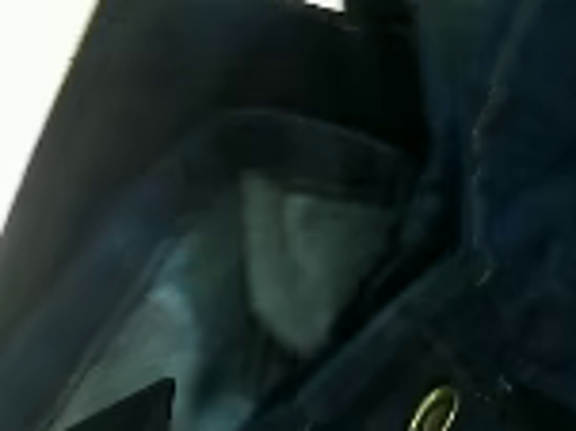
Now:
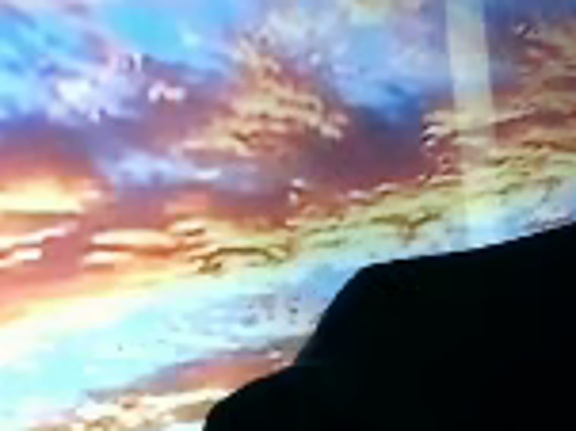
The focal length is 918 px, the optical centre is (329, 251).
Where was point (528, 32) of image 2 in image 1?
out of view
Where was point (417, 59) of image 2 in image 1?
out of view
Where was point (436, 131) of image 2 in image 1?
out of view
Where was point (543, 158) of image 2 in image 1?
out of view
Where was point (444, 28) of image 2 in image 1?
out of view
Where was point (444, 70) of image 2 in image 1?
out of view
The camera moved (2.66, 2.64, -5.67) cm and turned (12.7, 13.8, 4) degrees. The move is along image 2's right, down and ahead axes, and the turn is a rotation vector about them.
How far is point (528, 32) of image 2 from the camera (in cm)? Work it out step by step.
Same point in image 1: out of view, so can't triangulate
Estimated depth ≈ 44.4 cm
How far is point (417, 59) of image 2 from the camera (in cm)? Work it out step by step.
Same point in image 1: out of view, so can't triangulate
Estimated depth ≈ 40.3 cm
